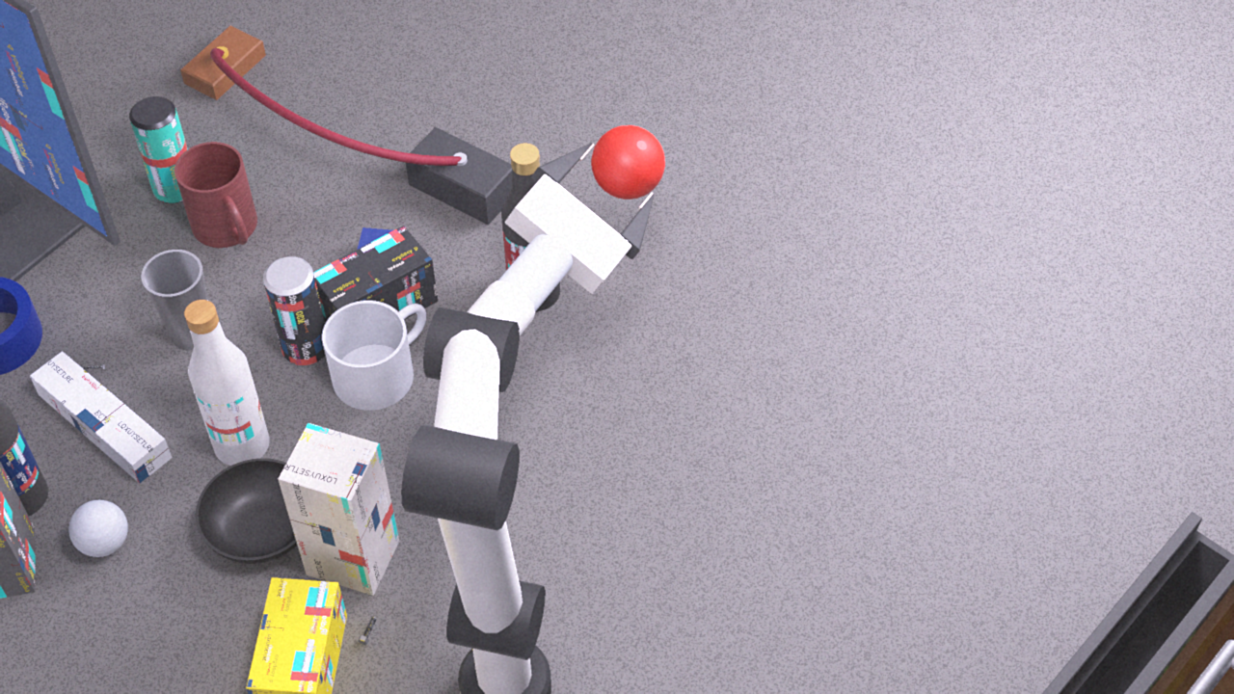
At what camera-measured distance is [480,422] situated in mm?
1419

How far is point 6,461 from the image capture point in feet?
5.86

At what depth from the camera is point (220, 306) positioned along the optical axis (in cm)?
203.1

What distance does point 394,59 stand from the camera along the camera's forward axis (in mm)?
2269

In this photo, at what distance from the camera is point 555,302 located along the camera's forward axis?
6.664 ft

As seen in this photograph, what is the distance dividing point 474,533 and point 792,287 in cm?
74.9

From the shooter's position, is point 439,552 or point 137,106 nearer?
point 439,552

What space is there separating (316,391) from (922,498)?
26.25 inches

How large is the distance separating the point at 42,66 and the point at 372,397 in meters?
0.48

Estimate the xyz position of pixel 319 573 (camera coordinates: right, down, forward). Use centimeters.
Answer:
(-30.2, 23.0, 180.7)

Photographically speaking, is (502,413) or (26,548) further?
(502,413)

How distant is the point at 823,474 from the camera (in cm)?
189.1

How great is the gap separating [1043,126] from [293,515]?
1054mm

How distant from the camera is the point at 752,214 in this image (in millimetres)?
2109

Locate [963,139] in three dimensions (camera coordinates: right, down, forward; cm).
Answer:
(42.5, -25.5, 218.0)

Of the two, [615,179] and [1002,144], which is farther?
[1002,144]

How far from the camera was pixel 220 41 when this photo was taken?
7.378 ft

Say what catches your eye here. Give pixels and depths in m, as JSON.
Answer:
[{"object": "can", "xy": [295, 309], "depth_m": 1.895}]
